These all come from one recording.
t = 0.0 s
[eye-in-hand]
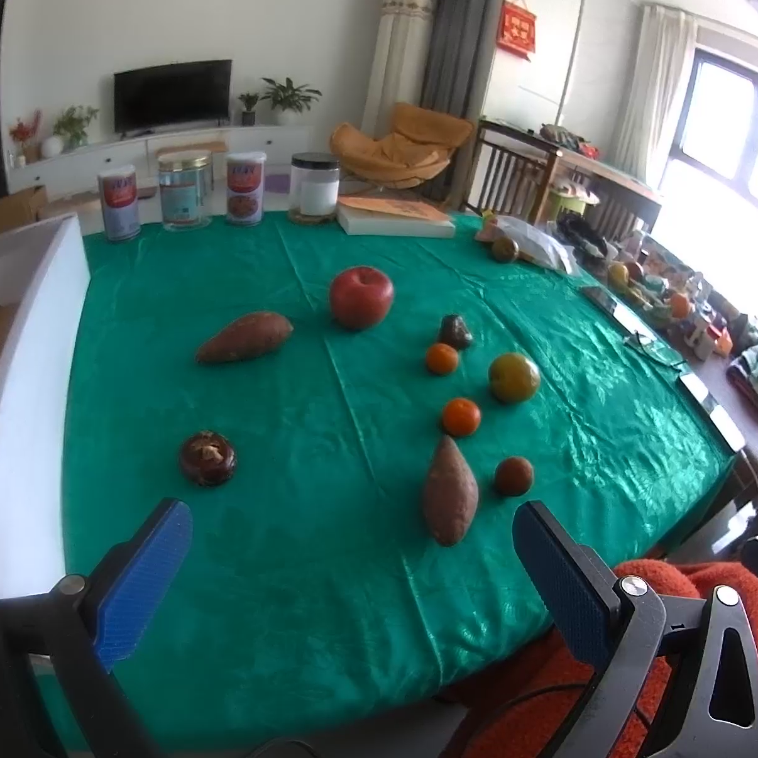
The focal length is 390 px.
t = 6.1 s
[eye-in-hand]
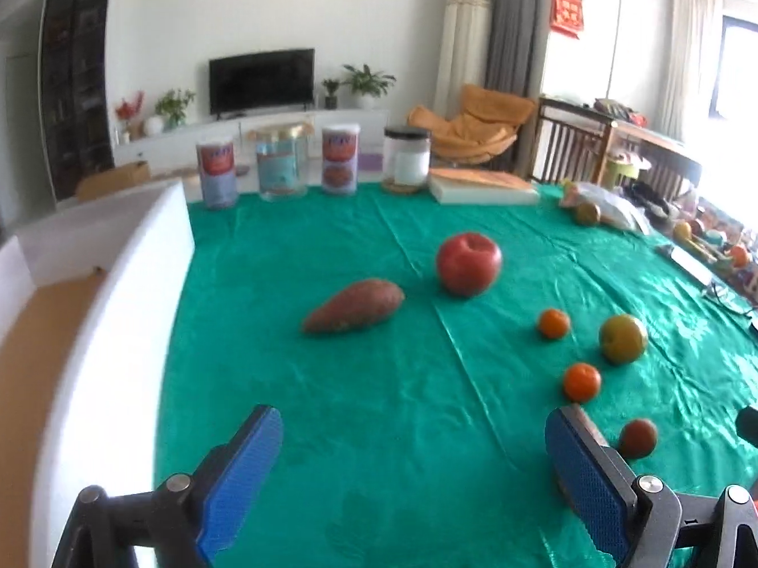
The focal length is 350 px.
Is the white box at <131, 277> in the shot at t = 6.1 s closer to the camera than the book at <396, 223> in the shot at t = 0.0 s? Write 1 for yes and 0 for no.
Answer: 1
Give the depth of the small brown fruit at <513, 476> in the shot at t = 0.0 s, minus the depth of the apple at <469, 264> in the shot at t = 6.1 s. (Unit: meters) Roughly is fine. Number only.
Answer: -0.07
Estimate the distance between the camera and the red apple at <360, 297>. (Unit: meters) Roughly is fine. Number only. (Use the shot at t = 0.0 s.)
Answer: 0.38
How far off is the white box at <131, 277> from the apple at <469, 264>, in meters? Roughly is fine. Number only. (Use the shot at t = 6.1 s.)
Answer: 0.30
